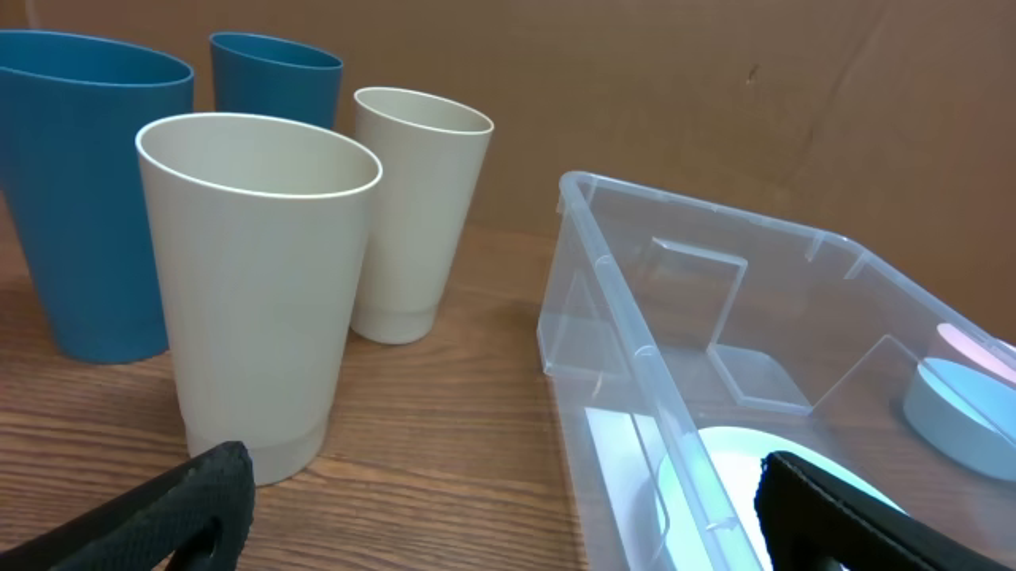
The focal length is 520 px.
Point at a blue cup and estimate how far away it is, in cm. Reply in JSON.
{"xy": [89, 88], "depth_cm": 22.1}
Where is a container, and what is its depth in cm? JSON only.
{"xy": [742, 341], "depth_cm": 49.1}
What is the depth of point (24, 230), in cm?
25.7
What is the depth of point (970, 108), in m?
0.575
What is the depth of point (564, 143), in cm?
57.9
